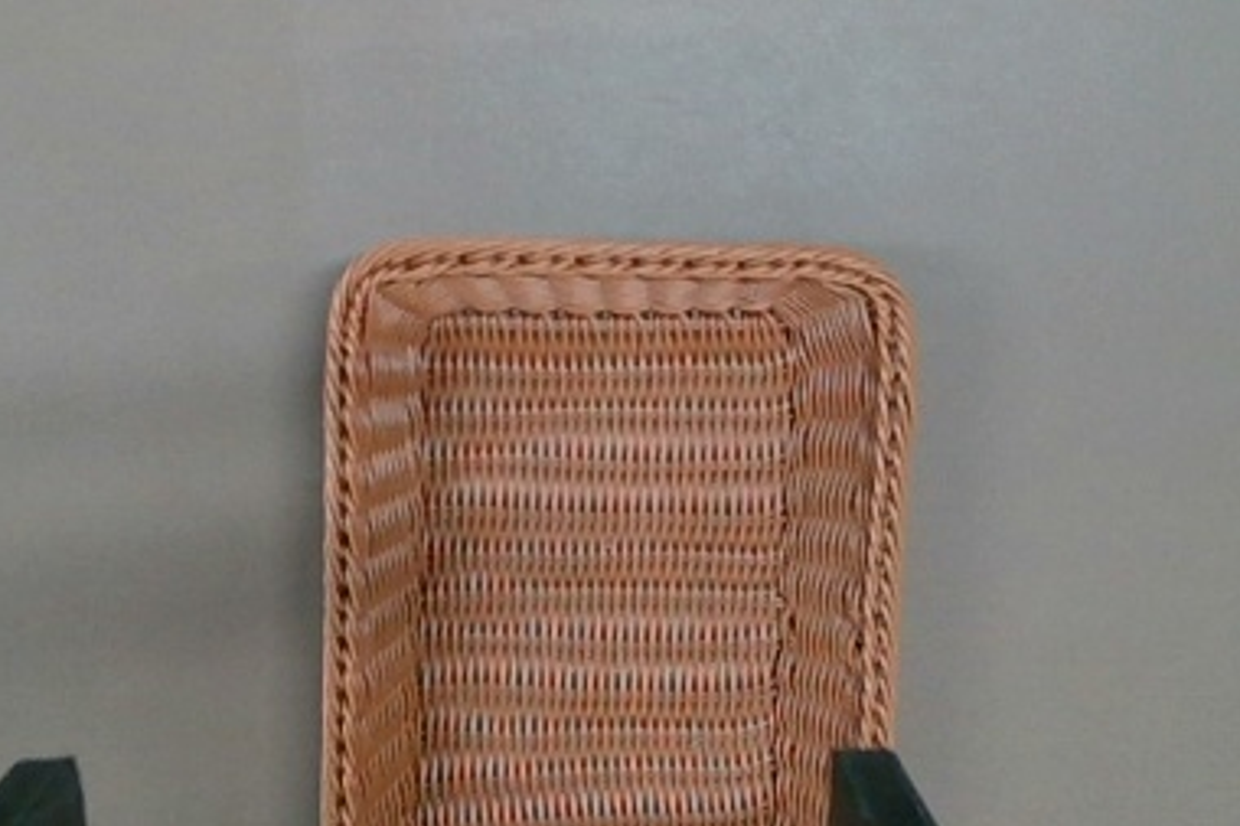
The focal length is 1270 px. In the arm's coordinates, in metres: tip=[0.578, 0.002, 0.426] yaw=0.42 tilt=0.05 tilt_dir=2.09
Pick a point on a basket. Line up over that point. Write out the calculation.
Basket: at (618, 458)
Going straight down, the gripper lands at: (515, 386)
Offset right in the image ~ 0.046 m
Offset up in the image ~ -0.034 m
Image right, in the arm's axes = (cos(yaw), sin(yaw)) = (cos(0.42), sin(0.42)) = (0.913, 0.408)
Image up, in the arm's axes = (-sin(yaw), cos(yaw)) = (-0.408, 0.913)
Move = offset right * image right + offset up * image up = 0.046 * (0.913, 0.408) + (-0.034) * (-0.408, 0.913) = (0.056, -0.012) m
Goal = tip + move = (0.578, 0.002) + (0.056, -0.012) = (0.634, -0.010) m
Length of the move = sqrt(0.056**2 + (-0.012)**2) = 0.057 m
Lined up to begin with (within 0.02 m)? 0.057 >= 0.02, so no
